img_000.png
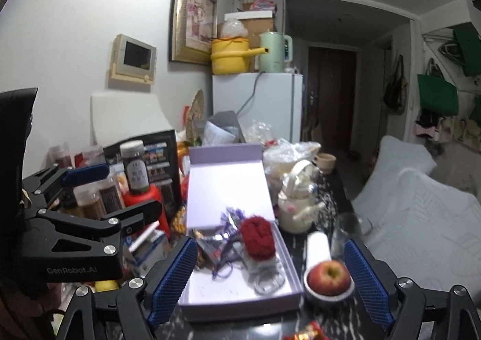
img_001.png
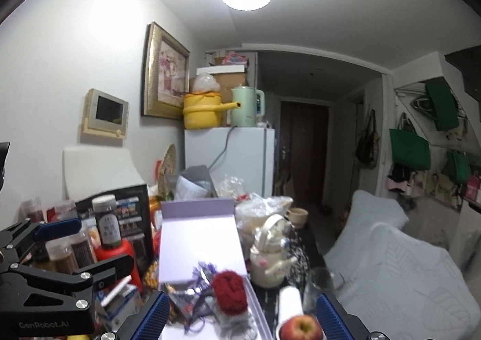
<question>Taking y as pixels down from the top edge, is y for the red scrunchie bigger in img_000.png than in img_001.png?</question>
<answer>no</answer>
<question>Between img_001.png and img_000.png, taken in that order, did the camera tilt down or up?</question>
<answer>down</answer>
